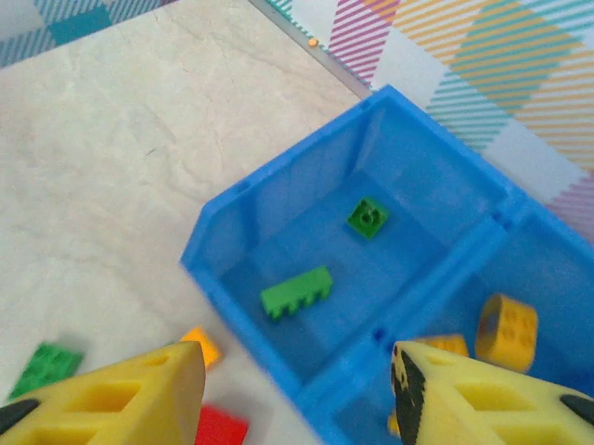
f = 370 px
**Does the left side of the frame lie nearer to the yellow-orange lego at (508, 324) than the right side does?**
no

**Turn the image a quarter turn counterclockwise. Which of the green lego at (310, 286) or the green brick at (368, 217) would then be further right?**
the green lego

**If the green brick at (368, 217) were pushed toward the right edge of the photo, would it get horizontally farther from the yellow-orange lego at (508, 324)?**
no

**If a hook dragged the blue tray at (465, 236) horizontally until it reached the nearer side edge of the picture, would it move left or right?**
right

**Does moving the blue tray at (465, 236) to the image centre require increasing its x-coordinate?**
no

